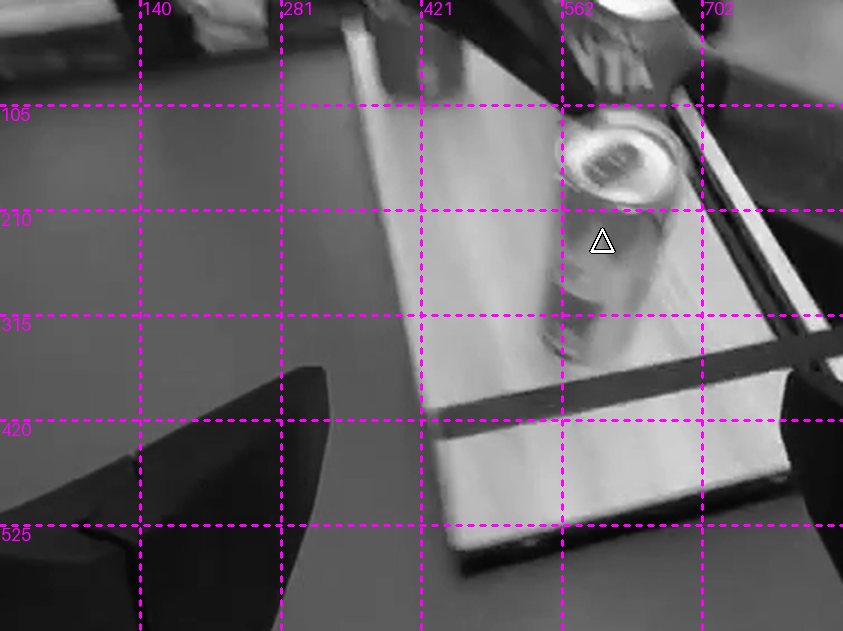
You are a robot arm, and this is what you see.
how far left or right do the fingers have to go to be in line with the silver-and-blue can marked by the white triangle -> right 1.4 inches
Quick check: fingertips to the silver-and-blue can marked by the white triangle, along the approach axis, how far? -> 7.6 inches
